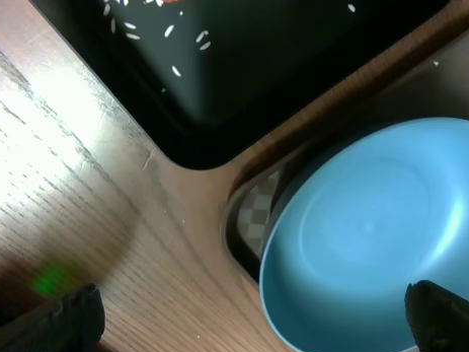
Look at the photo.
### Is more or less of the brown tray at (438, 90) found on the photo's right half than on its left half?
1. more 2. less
1

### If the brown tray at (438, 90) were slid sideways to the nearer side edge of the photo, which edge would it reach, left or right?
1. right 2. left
1

